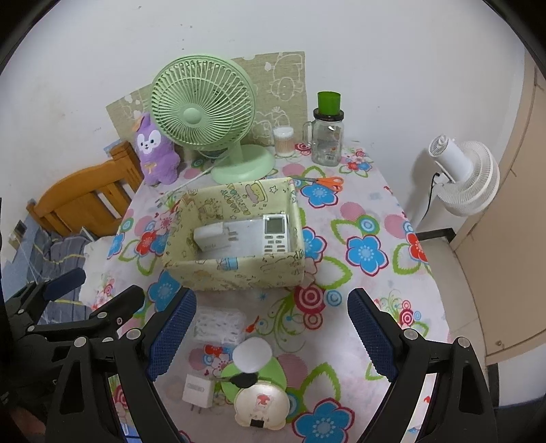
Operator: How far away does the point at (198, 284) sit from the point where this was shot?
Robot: Its depth is about 31.1 cm.
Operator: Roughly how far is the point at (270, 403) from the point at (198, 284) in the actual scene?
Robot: roughly 21.0 cm
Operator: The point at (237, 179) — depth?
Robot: Close to 50.3 cm.
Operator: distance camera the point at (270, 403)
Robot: 21.0 cm from the camera.
